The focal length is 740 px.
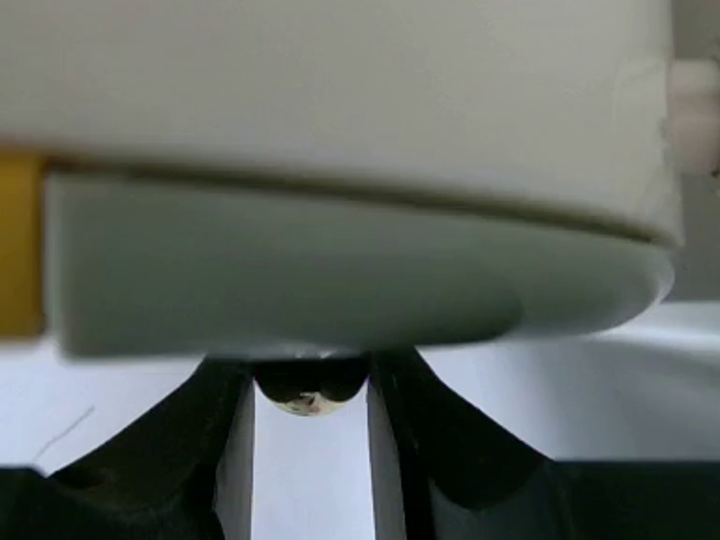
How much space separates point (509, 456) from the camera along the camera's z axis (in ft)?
0.267

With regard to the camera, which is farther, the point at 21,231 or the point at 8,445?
the point at 8,445

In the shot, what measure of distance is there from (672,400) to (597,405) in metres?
0.022

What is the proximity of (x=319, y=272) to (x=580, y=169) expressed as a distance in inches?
1.25

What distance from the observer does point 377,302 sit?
0.249 ft

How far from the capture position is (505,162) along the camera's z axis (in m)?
0.077

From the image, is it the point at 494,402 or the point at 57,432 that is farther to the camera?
the point at 57,432

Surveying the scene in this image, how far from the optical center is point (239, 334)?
2.81 inches

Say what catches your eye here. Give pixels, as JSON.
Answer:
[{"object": "small round knob", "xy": [312, 394]}]

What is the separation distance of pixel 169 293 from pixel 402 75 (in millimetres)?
31

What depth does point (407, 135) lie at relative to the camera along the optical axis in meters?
0.072

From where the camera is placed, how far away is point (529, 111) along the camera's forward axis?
0.258 feet

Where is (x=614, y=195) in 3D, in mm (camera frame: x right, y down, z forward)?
(29, -8, 84)

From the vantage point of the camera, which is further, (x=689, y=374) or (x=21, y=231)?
(x=689, y=374)

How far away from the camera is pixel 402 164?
0.236 ft

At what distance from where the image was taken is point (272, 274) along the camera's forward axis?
7.0 cm

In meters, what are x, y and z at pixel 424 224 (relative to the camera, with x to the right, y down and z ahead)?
(0.006, -0.005, 0.075)
